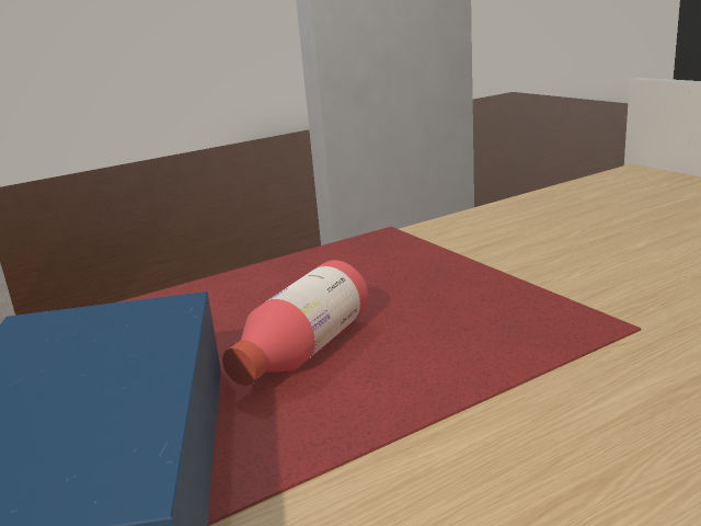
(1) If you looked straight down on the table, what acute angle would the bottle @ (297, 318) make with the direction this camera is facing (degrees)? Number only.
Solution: 32
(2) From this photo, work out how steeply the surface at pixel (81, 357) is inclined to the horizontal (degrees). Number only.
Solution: 0
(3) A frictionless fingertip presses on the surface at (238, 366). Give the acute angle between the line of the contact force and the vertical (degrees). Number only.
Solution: 90
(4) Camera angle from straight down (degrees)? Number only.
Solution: 69
